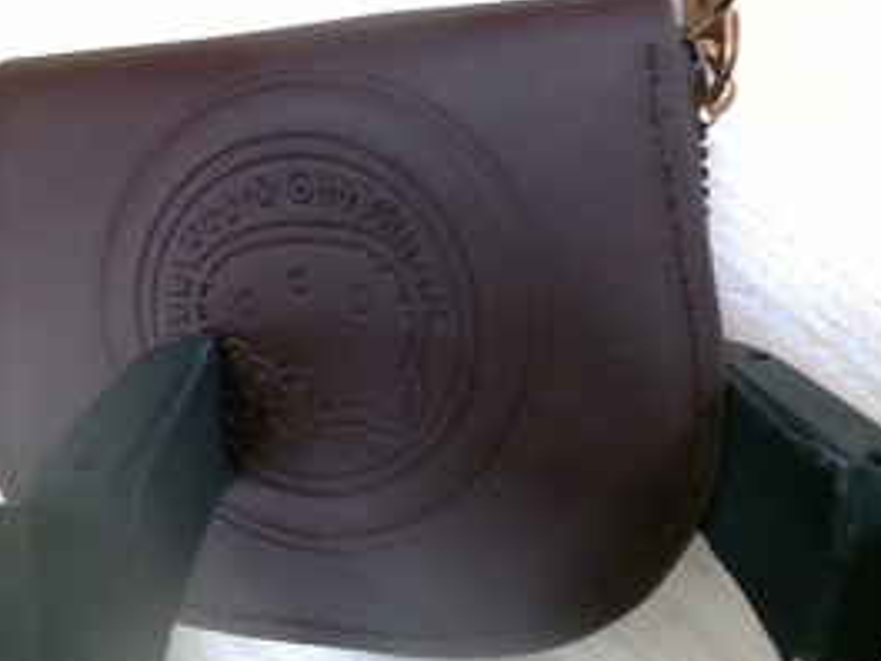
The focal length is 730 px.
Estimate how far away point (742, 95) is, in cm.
10.1
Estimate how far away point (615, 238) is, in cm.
8.6
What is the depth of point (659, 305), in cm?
8.6
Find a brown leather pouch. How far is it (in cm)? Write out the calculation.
Pixel: (388, 195)
Opposite edges: (314, 28), (375, 649)
Span in pixels = sqrt((375 - 314)**2 + (649 - 28)**2) = 624 px
Physical span ~ 8.5 cm
Depth = focal length * physical span / span in pixels = 730 * 8.5 / 624 = 9.9 cm
